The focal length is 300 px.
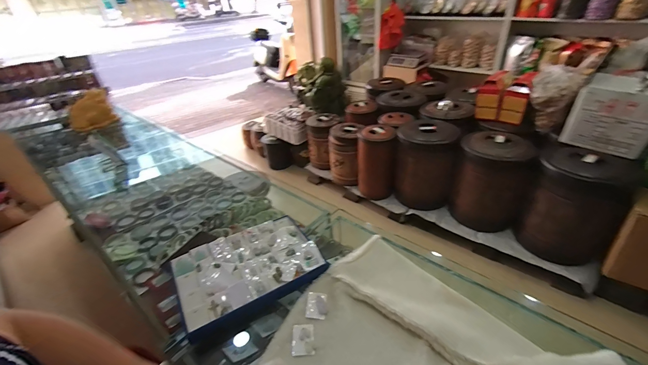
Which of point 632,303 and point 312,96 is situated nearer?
point 632,303

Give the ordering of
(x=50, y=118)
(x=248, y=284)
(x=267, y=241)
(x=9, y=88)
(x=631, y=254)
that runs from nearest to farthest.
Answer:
(x=248, y=284), (x=267, y=241), (x=631, y=254), (x=9, y=88), (x=50, y=118)

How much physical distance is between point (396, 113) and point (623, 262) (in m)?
1.48

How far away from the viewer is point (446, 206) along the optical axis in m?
2.07

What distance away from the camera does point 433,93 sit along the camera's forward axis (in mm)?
2537

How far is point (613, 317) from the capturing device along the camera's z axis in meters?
1.42

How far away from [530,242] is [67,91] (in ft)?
9.79

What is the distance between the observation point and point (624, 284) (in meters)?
1.46

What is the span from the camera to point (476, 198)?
1873mm

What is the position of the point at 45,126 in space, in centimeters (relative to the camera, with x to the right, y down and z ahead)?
(-181.3, -36.2, 196.6)

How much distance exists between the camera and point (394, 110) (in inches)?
90.74

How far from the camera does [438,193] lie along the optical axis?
2.03 m

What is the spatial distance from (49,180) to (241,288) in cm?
122.4

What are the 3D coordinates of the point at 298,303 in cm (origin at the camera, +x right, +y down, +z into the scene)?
(-5.9, 28.2, 70.6)

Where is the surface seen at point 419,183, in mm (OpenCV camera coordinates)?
(655, 5, 2063)

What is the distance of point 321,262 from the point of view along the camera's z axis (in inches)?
30.80

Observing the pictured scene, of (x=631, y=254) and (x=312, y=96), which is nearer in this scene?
(x=631, y=254)

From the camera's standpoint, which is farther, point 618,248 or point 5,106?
point 5,106

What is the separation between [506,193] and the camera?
1.72 meters

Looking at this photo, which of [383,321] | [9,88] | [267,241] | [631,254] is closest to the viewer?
[383,321]

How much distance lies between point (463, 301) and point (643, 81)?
1529mm

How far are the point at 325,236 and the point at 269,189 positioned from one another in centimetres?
79.0

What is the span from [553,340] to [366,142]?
1607 millimetres
